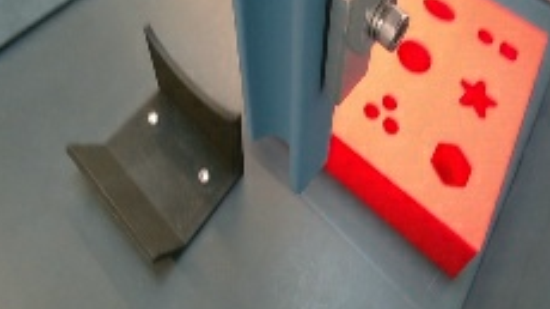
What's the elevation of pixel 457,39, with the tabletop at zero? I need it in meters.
0.049
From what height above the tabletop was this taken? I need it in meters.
0.326
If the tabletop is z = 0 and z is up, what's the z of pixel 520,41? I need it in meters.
0.049
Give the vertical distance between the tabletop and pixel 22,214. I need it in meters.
0.000
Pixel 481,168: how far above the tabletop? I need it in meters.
0.050
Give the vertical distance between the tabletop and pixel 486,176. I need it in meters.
0.049
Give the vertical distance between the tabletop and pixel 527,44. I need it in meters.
0.049
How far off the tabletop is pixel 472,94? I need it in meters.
0.049
